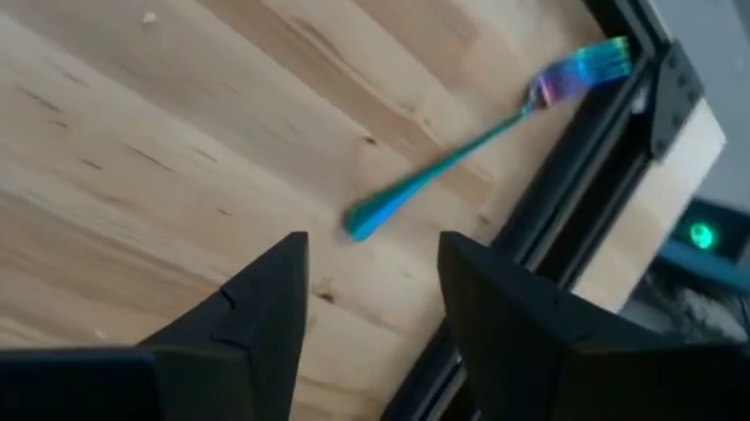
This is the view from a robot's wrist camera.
TCP delta to the teal stick-like utensil at 596,65 (inches; positive means right and down and forward): (+6.3, -0.7, +8.2)
the black frame rail at 621,134 left/right from fingers (inches; use signs: + is right): +7.7
fingertip plane to the black frame rail at 621,134 (inches): 8.7
